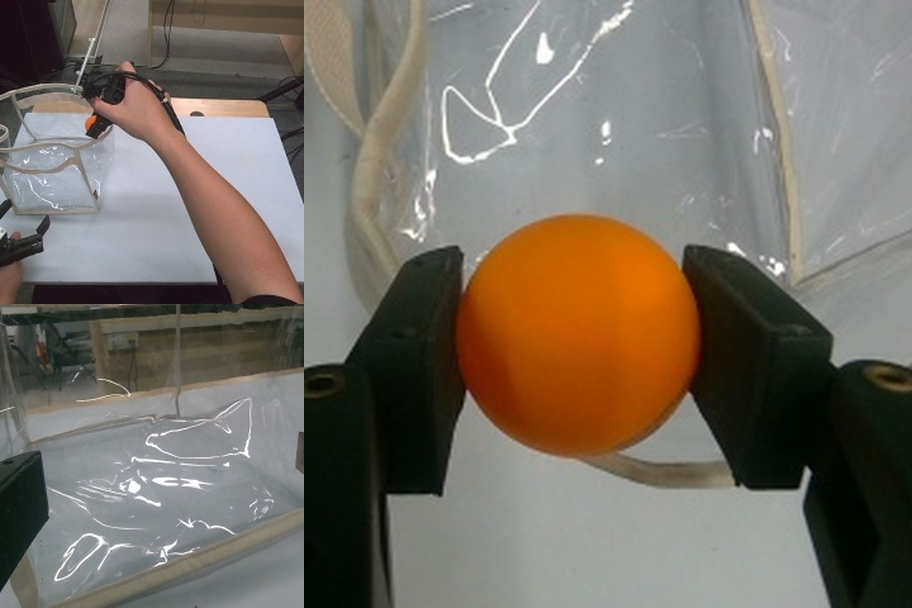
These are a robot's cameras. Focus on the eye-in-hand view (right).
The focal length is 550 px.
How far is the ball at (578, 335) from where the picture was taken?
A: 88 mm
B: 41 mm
A
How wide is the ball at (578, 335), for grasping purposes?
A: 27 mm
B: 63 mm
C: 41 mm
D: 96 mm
C
